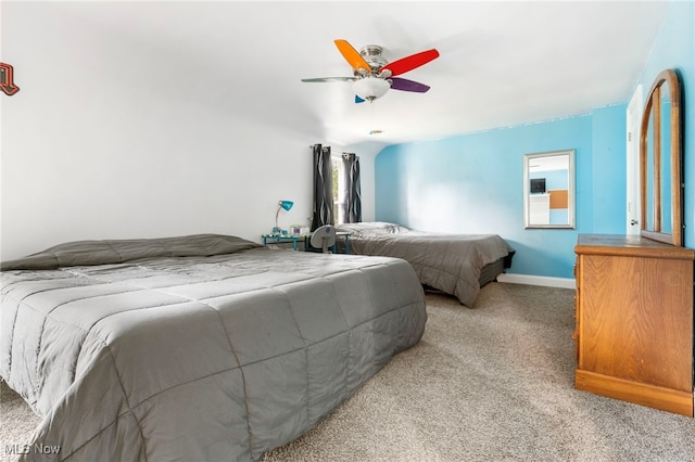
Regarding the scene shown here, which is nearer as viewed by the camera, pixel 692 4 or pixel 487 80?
pixel 692 4

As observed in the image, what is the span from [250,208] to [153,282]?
2261 millimetres

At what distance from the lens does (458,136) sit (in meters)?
4.98

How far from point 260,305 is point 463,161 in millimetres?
4422

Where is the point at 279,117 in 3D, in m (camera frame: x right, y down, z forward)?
(-0.79, -1.32, 3.84)

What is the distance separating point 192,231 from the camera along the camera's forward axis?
3223 millimetres

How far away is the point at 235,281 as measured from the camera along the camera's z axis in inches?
63.1

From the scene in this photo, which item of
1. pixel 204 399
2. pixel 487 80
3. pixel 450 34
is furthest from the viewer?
pixel 487 80

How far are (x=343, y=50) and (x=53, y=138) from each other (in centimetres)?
213

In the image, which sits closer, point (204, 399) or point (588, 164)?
point (204, 399)

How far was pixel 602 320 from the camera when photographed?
1656 millimetres

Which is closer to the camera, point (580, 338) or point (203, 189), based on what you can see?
point (580, 338)

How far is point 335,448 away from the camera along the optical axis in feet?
4.24

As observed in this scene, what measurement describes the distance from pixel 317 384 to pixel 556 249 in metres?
4.03

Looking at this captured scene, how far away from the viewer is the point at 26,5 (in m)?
2.04

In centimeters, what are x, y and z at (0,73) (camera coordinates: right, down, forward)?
(-221, -101, 211)

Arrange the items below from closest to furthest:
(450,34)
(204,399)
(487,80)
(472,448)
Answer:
1. (204,399)
2. (472,448)
3. (450,34)
4. (487,80)

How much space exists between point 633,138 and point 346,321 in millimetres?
3522

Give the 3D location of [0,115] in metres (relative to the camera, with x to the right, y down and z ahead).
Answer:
(-2.22, -0.74, 2.11)

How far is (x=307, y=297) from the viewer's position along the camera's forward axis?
1474 millimetres

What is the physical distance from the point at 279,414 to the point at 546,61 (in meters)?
3.13

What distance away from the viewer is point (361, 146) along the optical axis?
5.46 m

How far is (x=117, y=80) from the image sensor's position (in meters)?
2.65
